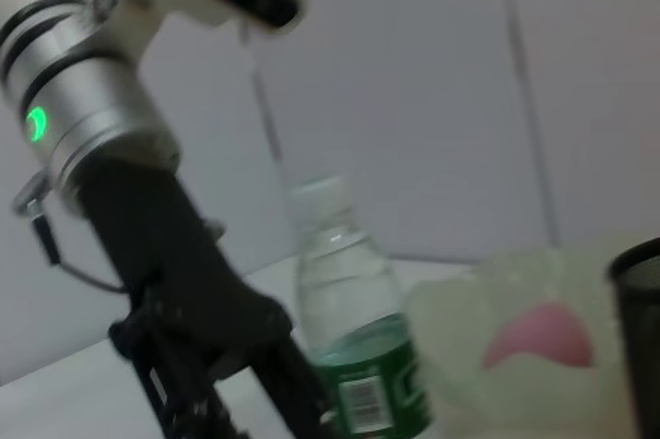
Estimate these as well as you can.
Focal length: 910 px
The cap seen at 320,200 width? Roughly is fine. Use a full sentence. The width across the cap seen at 320,200 works out to 2 cm.
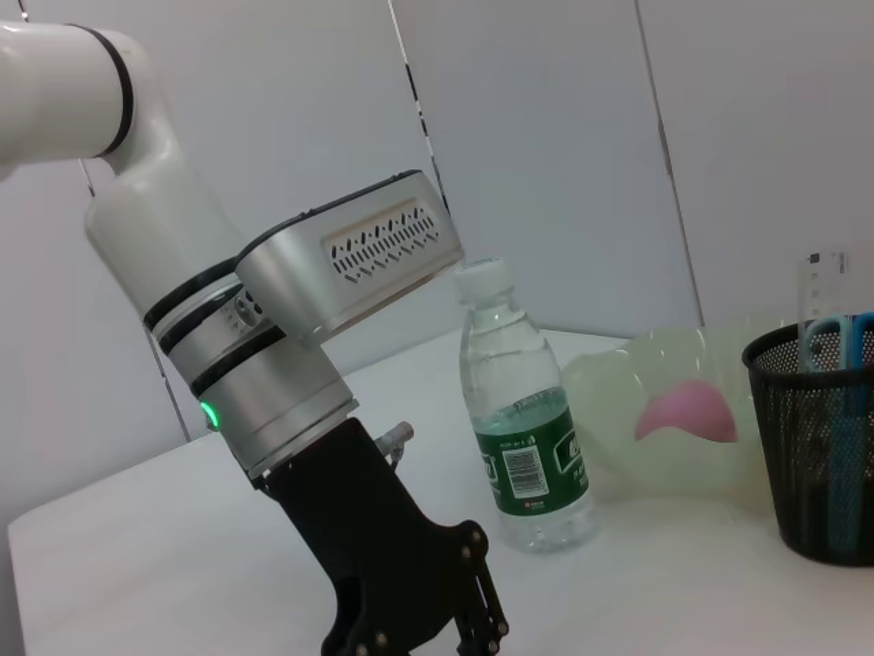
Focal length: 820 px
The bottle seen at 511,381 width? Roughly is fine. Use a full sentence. The width across the bottle seen at 511,381 works out to 6 cm.
